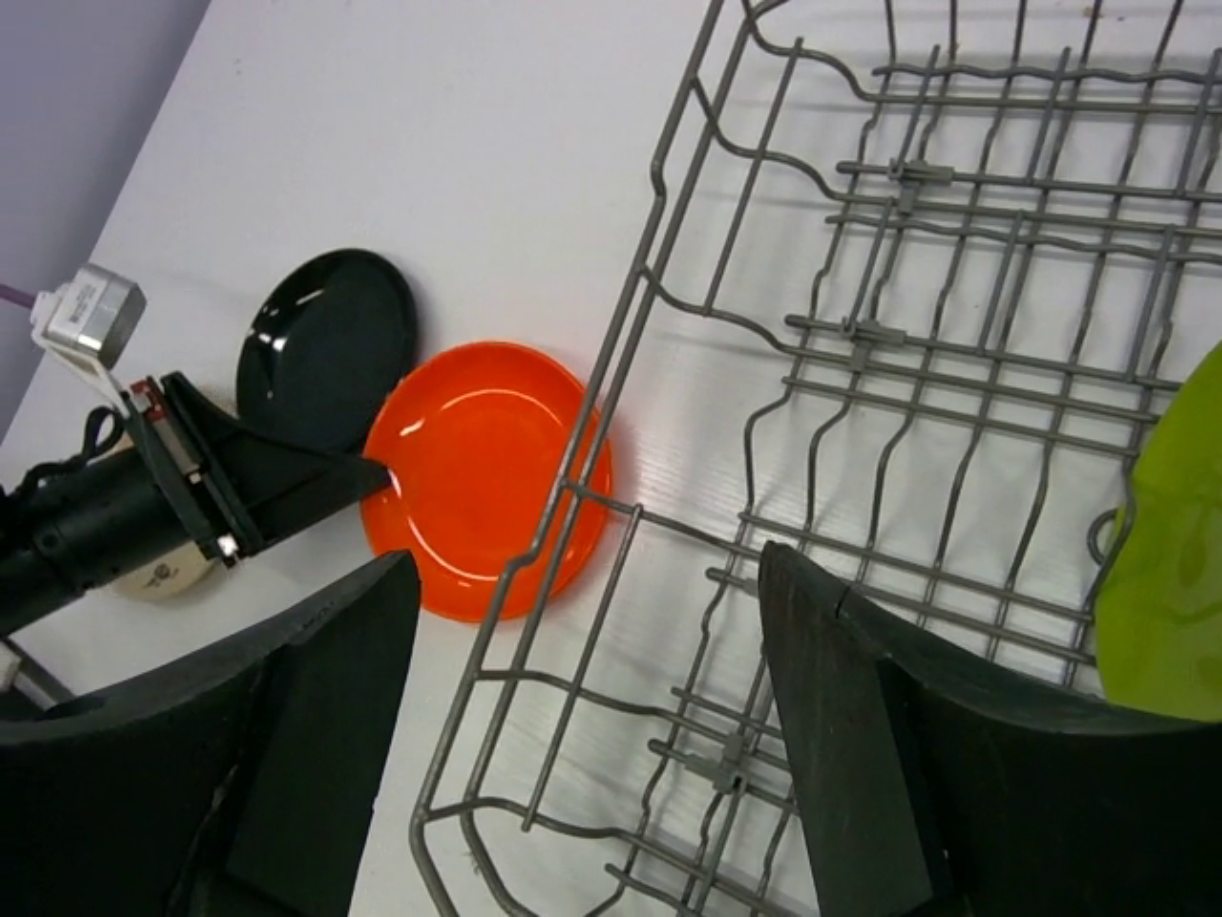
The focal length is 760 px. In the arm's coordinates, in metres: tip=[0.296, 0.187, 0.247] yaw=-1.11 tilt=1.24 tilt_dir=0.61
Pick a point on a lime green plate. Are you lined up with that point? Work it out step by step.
Lime green plate: at (1159, 597)
Spot straight below the gripper: (803, 651)
Gap right in the picture ≈ 0.131 m
Gap up in the picture ≈ 0.009 m
Picture right, in the arm's axes = (cos(yaw), sin(yaw)) = (cos(-1.11), sin(-1.11)) = (0.445, -0.896)
Picture up, in the arm's axes = (-sin(yaw), cos(yaw)) = (0.896, 0.445)
Move = gap right × picture right + gap up × picture up = 0.131 × (0.445, -0.896) + 0.009 × (0.896, 0.445) = (0.066, -0.113) m
Goal = tip + move = (0.296, 0.187) + (0.066, -0.113) = (0.362, 0.074) m
Distance to move = √(0.066² + (-0.113)²) = 0.131 m
Lined up (within 0.02 m)? 0.131 ≥ 0.02, so no
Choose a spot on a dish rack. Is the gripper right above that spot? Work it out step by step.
Dish rack: at (913, 314)
Spot straight below the gripper: (803, 651)
Gap right in the picture ≈ 0.067 m
Gap up in the picture ≈ 0.150 m
Picture right, in the arm's axes = (cos(yaw), sin(yaw)) = (cos(-1.11), sin(-1.11)) = (0.445, -0.896)
Picture up, in the arm's axes = (-sin(yaw), cos(yaw)) = (0.896, 0.445)
Move = gap right × picture right + gap up × picture up = 0.067 × (0.445, -0.896) + 0.150 × (0.896, 0.445) = (0.164, 0.007) m
Goal = tip + move = (0.296, 0.187) + (0.164, 0.007) = (0.460, 0.194) m
Distance to move = √(0.164² + 0.007²) = 0.164 m
Lined up (within 0.02 m)? 0.164 ≥ 0.02, so no
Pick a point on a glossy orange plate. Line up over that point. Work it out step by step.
Glossy orange plate: at (472, 430)
Spot straight below the gripper: (803, 651)
Gap right in the picture ≈ -0.175 m
Gap up in the picture ≈ 0.131 m
Picture right, in the arm's axes = (cos(yaw), sin(yaw)) = (cos(-1.11), sin(-1.11)) = (0.445, -0.896)
Picture up, in the arm's axes = (-sin(yaw), cos(yaw)) = (0.896, 0.445)
Move = gap right × picture right + gap up × picture up = -0.175 × (0.445, -0.896) + 0.131 × (0.896, 0.445) = (0.040, 0.215) m
Goal = tip + move = (0.296, 0.187) + (0.040, 0.215) = (0.336, 0.402) m
Distance to move = √(0.040² + 0.215²) = 0.219 m
Lined up already (within 0.02 m)? 0.219 ≥ 0.02, so no
